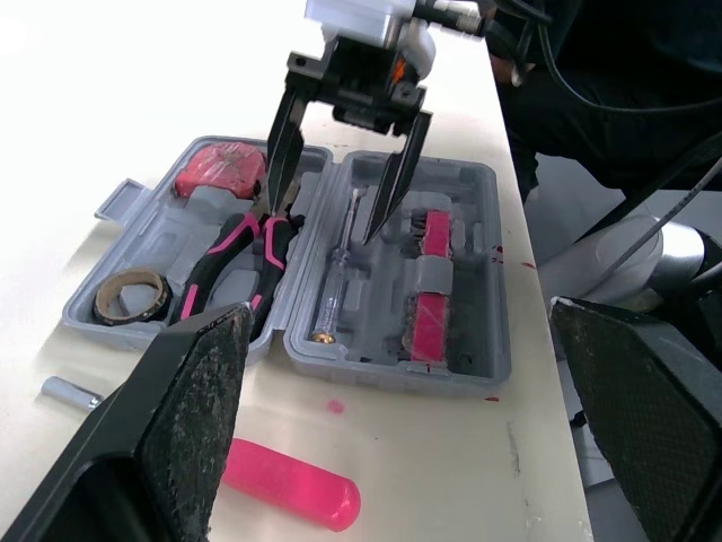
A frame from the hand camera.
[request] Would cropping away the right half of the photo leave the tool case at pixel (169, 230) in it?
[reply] yes
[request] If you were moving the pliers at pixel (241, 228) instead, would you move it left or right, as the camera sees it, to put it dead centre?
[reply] right
